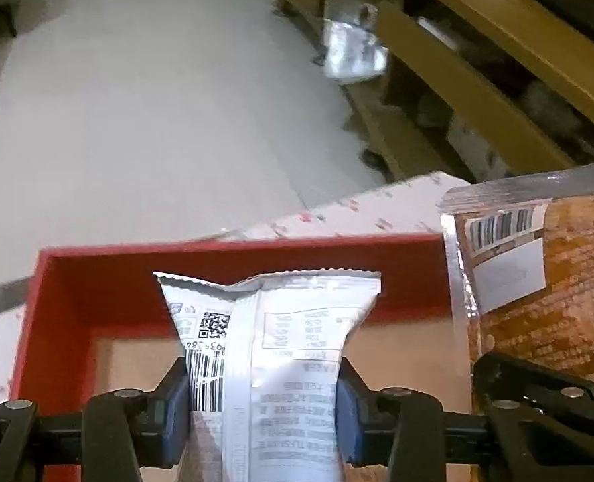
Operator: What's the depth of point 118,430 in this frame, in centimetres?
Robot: About 8 centimetres
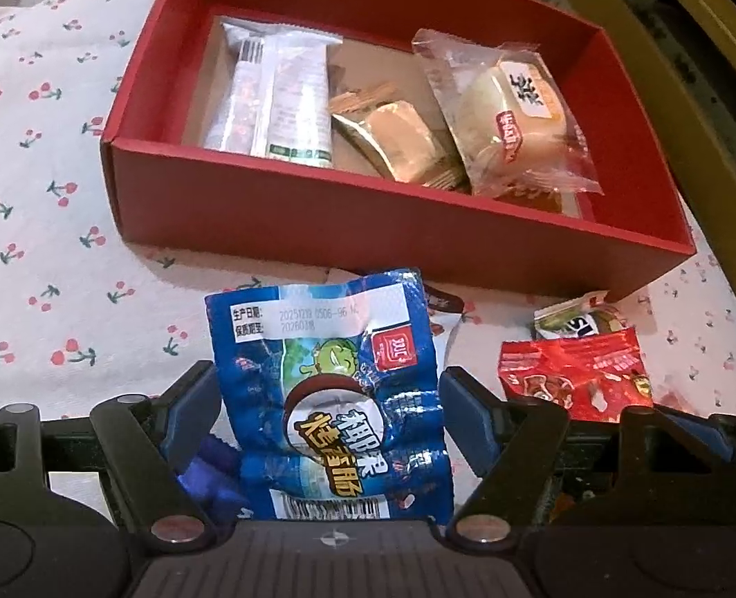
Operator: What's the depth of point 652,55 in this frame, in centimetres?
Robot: About 41 centimetres
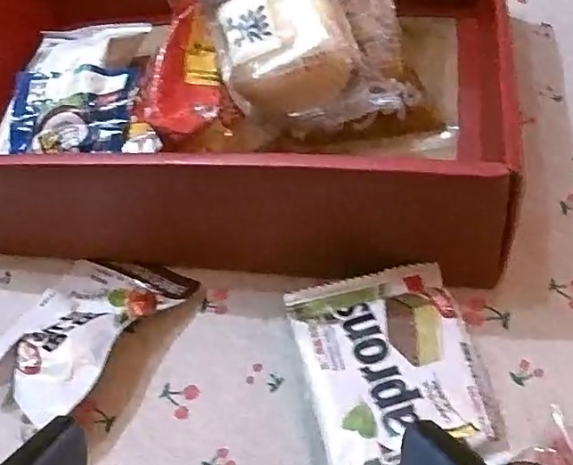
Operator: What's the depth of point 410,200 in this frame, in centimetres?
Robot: About 22 centimetres
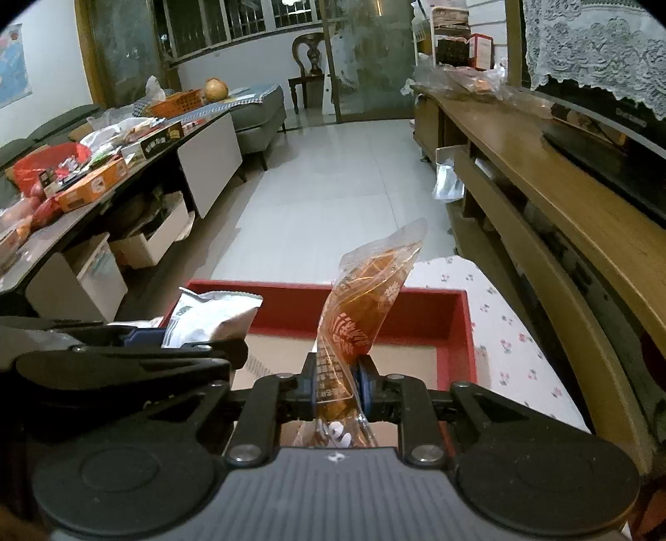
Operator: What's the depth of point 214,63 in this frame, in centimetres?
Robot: About 271 centimetres
